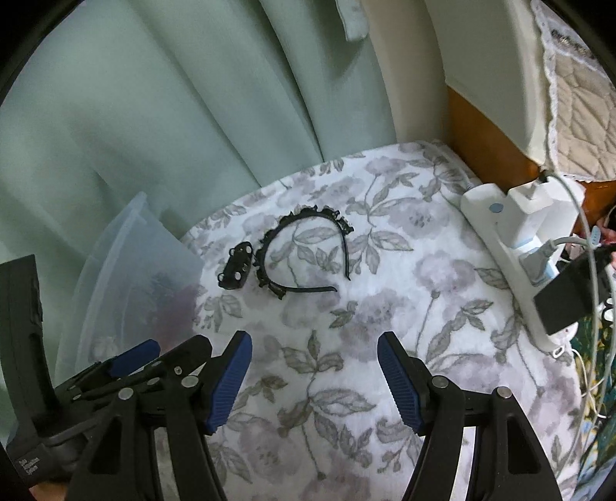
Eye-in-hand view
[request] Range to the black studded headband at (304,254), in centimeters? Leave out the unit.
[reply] 29.2
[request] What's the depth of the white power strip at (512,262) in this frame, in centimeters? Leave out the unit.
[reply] 15.6
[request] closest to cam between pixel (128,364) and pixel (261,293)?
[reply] pixel (128,364)
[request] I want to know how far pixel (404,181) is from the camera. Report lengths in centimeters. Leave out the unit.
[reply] 28.8
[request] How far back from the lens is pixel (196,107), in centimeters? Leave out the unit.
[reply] 26.2
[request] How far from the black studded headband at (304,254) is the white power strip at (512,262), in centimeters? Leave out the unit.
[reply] 23.4
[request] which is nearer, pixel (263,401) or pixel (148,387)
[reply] pixel (148,387)
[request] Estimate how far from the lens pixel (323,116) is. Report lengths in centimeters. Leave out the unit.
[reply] 27.9
